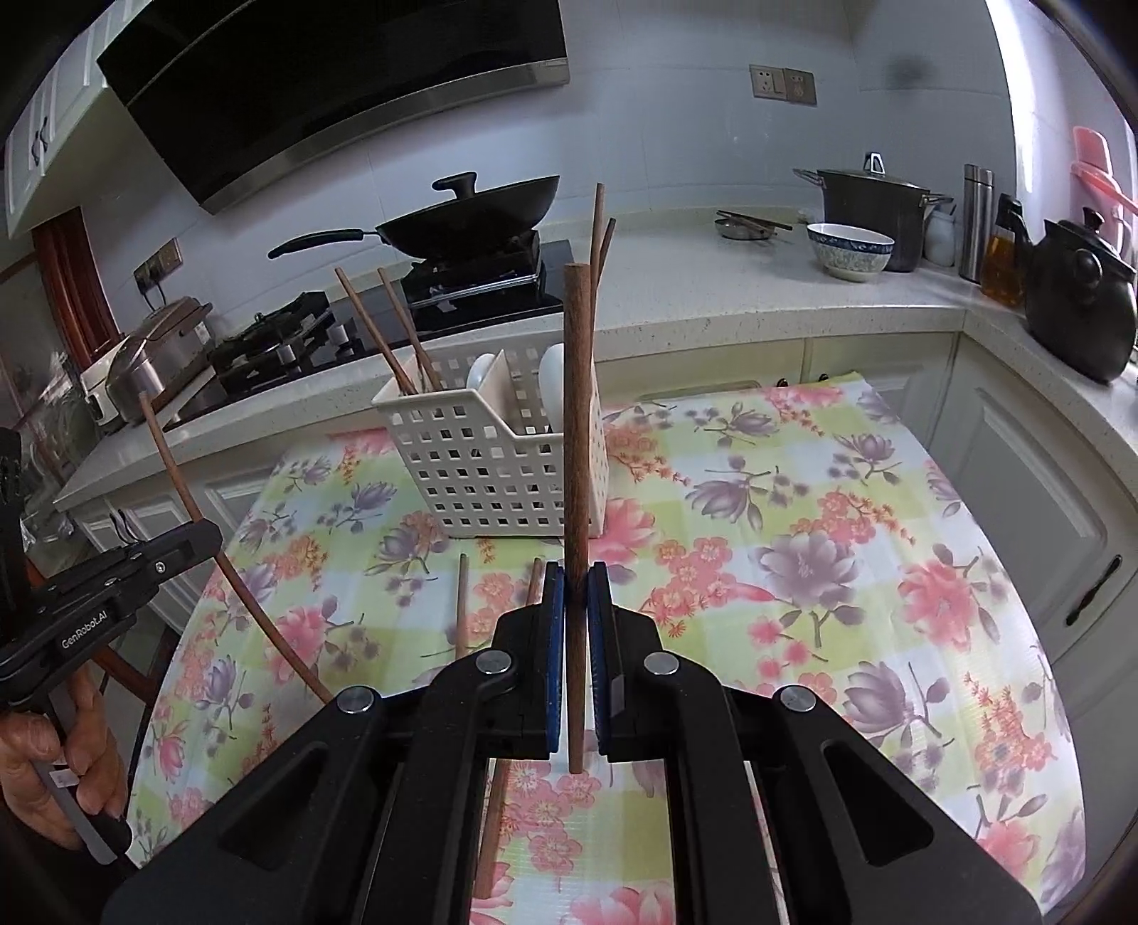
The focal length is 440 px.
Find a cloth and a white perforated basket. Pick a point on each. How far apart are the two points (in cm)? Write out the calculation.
Cloth: pixel (788, 534), depth ≈ 31.7 cm
White perforated basket: pixel (480, 454), depth ≈ 30.4 cm
Offset in the image plane ≈ 24.4 cm
Depth offset = 31.7 - 30.4 = 1.3 cm
Distance = √(offset in the image plane² + depth offset²) = √(24.4² + 1.3²) = 24.4 cm
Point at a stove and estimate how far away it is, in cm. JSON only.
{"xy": [471, 290], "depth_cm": 61.6}
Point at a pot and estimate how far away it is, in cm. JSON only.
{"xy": [867, 197], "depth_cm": 45.8}
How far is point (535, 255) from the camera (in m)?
0.62
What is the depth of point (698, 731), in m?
0.06
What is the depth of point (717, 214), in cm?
83.3
